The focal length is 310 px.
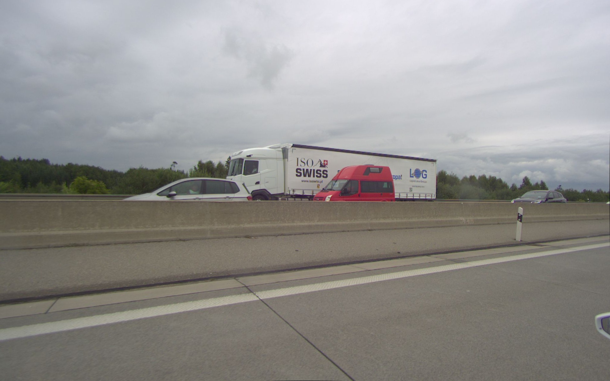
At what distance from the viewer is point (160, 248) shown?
6480 millimetres

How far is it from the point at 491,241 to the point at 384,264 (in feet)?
17.6

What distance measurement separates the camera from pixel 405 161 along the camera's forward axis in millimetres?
24160

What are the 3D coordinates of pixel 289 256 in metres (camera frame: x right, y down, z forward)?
(-0.39, 1.32, 6.76)

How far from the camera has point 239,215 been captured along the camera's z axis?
8013 millimetres

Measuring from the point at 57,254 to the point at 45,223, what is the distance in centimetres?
79

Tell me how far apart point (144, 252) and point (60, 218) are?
183 centimetres

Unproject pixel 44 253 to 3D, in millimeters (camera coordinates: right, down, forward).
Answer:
(-4768, 1060, 5675)

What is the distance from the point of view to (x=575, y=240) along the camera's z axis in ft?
34.4

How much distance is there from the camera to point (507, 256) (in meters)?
7.61

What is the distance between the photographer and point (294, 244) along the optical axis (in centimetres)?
756

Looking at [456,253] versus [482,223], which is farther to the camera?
[482,223]

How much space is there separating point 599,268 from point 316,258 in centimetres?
587

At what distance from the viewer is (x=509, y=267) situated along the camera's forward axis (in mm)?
6508

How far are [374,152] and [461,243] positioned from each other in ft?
45.7

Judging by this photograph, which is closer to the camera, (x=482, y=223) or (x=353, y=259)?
(x=353, y=259)

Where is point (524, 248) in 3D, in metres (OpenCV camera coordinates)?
(6.15, 1.52, 8.86)

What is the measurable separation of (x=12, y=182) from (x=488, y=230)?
4997cm

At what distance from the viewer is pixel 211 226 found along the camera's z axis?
762 centimetres

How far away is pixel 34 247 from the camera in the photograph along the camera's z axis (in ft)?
19.3

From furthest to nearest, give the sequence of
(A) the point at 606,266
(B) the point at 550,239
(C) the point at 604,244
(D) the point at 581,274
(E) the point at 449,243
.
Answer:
(B) the point at 550,239, (C) the point at 604,244, (E) the point at 449,243, (A) the point at 606,266, (D) the point at 581,274

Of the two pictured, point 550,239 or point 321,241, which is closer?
point 321,241

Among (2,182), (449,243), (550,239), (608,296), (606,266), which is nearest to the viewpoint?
(608,296)
